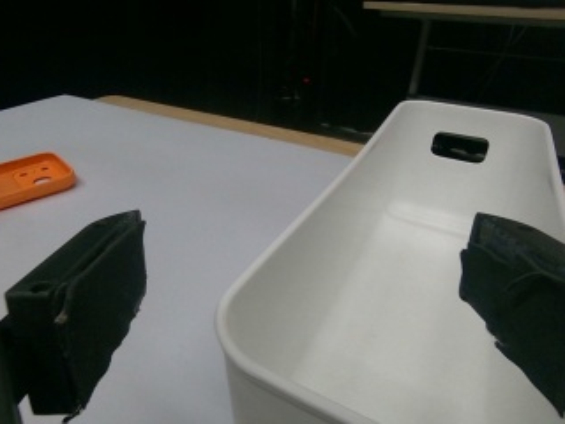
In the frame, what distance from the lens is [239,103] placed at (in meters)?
1.624

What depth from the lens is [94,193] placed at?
0.348 metres

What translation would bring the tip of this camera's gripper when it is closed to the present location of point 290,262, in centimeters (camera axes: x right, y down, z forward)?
(0.0, 1.3, 3.5)

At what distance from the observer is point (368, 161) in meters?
0.223

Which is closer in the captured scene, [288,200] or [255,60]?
[288,200]

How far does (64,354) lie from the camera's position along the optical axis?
0.202 ft

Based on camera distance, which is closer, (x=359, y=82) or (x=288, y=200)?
(x=288, y=200)

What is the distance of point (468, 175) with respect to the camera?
12.11 inches

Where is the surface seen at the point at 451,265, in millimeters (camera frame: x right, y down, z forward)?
(118, 38, 275)

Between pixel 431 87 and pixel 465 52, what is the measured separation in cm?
18.6

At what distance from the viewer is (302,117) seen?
2033mm

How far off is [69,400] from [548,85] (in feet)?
6.656

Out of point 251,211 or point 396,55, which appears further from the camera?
point 396,55

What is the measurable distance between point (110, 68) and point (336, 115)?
3.770ft

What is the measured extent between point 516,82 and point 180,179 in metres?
1.774

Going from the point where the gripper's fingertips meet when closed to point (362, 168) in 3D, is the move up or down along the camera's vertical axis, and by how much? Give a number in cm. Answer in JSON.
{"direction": "up", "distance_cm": 3.0}

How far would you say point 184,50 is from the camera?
151.4cm

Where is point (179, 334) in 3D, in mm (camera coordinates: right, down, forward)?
(-59, 70, 216)

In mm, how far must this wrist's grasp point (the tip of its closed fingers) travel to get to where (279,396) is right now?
44

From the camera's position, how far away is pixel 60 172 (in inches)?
14.80

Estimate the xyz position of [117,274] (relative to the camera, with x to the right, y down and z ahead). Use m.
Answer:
(-0.034, 0.013, 0.078)

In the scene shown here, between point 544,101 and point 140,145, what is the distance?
181.6cm

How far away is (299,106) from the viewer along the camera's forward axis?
2.012 m

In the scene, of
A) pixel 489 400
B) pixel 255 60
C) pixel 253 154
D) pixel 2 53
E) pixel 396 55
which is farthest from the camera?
pixel 396 55

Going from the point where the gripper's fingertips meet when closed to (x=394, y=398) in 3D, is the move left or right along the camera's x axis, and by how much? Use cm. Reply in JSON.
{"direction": "right", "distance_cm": 5.1}

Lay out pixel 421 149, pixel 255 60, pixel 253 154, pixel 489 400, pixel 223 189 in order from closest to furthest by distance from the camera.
pixel 489 400
pixel 421 149
pixel 223 189
pixel 253 154
pixel 255 60

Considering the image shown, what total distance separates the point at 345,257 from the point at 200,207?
14.8 centimetres
